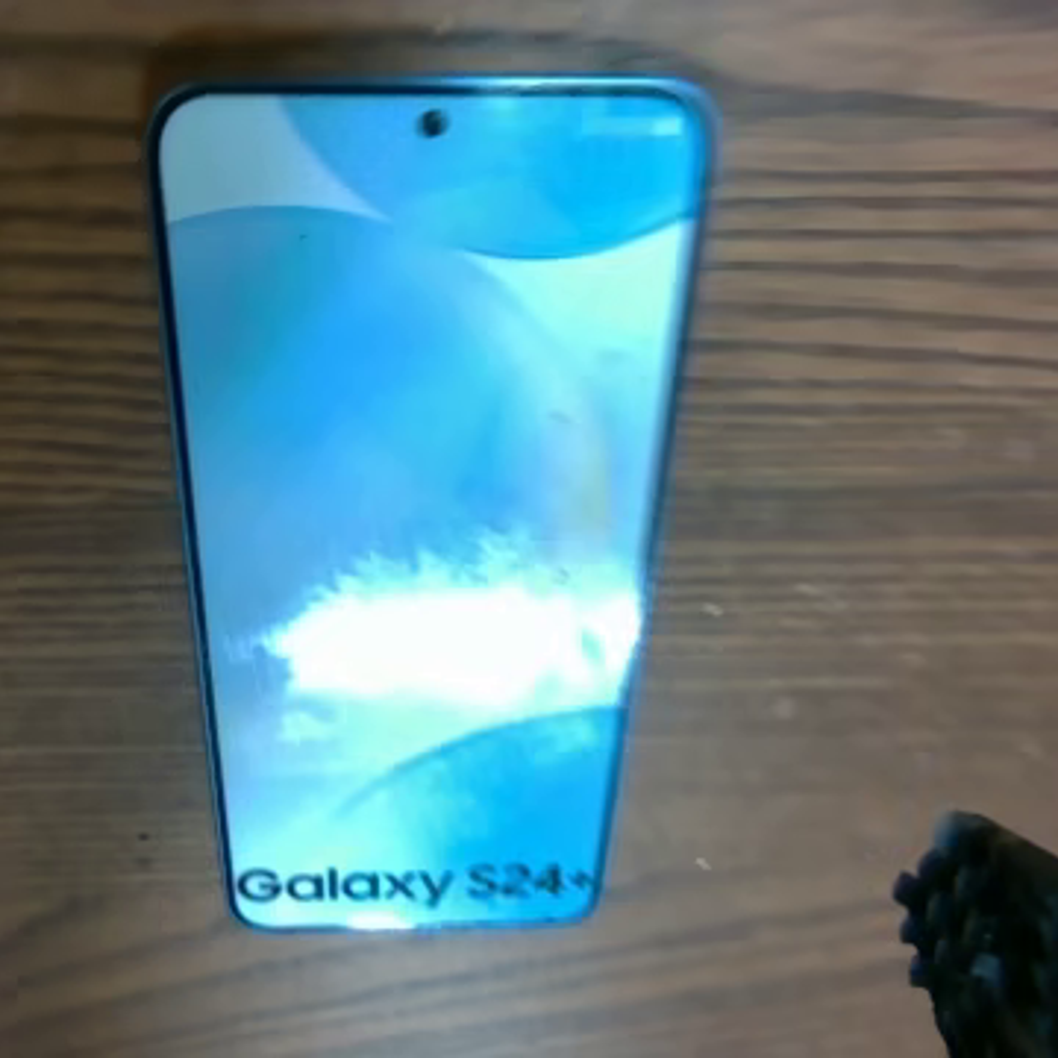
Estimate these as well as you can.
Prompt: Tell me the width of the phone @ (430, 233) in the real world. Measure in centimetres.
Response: Around 7.4 cm.

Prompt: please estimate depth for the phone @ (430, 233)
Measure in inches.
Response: Around 5.0 in.

